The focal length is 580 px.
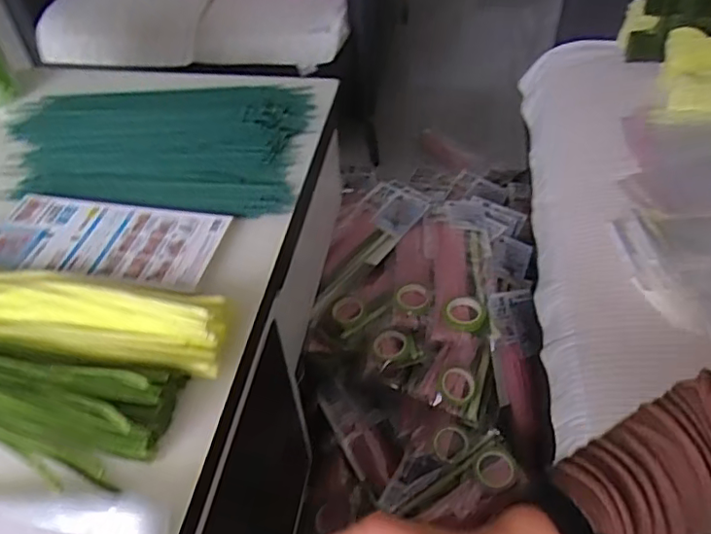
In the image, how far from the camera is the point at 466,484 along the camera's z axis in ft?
2.56

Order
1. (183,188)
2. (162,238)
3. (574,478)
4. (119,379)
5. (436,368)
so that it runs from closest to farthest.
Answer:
(574,478) → (119,379) → (162,238) → (183,188) → (436,368)

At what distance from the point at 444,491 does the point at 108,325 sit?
51.1 cm

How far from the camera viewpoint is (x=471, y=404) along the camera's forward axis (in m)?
0.83

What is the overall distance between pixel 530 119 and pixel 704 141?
0.33 metres

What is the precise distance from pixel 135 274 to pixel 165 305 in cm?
9.2

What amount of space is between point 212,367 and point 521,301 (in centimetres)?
59.3

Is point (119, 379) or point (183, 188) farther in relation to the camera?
point (183, 188)

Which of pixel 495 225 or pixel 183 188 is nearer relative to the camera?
pixel 183 188

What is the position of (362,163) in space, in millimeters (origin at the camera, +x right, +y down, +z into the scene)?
(19, -289, 1633)

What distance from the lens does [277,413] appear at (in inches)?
39.86

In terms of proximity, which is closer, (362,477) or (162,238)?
(162,238)

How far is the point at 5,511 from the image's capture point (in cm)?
40.2

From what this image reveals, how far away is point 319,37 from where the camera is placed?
4.586 feet

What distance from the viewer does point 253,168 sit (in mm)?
703

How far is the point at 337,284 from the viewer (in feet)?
3.17

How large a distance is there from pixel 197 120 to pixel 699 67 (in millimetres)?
916

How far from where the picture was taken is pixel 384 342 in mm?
913

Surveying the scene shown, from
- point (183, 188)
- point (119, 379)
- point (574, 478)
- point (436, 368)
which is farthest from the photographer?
point (436, 368)

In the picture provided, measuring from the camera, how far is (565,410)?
2.304 ft

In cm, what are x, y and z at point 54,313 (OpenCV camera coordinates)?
(-26.9, 4.2, 52.1)

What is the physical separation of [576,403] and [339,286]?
1.381 feet

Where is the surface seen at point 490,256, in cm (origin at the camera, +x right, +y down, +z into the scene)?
(23.0, -1.8, 98.2)
